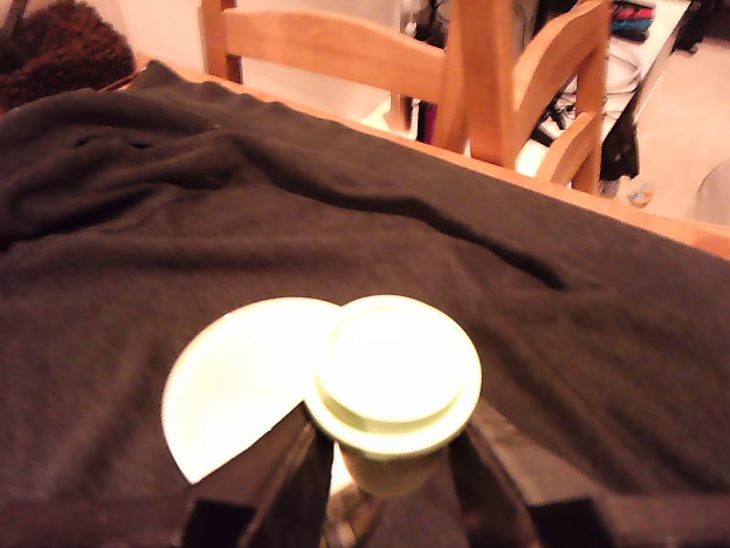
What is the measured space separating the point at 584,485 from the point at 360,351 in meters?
0.044

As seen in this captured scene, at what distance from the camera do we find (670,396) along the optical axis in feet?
0.938

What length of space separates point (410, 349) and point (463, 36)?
0.383m

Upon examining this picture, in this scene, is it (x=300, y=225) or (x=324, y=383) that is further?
(x=300, y=225)

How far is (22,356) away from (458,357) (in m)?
0.312

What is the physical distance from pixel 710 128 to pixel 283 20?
5.735 ft

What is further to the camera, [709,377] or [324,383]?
[709,377]

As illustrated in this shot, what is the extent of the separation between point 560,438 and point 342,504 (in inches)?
5.14

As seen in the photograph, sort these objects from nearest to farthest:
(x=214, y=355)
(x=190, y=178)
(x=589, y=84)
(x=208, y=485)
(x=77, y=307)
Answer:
(x=208, y=485)
(x=214, y=355)
(x=77, y=307)
(x=190, y=178)
(x=589, y=84)

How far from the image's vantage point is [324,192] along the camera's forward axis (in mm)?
395

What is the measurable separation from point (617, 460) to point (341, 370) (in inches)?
8.73

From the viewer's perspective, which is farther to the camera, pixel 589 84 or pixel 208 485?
pixel 589 84

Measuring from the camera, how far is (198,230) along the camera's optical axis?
0.381 meters

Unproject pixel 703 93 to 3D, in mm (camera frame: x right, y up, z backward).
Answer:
(1212, 649, -1915)

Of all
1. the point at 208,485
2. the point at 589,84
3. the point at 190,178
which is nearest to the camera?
the point at 208,485

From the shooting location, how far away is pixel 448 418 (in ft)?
0.321

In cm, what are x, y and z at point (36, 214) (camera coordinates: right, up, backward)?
(-22.1, 4.0, -36.0)

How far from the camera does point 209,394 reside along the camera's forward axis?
223mm

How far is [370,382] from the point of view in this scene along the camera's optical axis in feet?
0.328

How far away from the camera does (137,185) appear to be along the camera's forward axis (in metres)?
0.395

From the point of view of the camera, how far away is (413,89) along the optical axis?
0.523 metres

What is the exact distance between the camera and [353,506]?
0.205m

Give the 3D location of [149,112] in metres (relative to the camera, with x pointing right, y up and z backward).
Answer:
(-0.173, 0.130, -0.429)
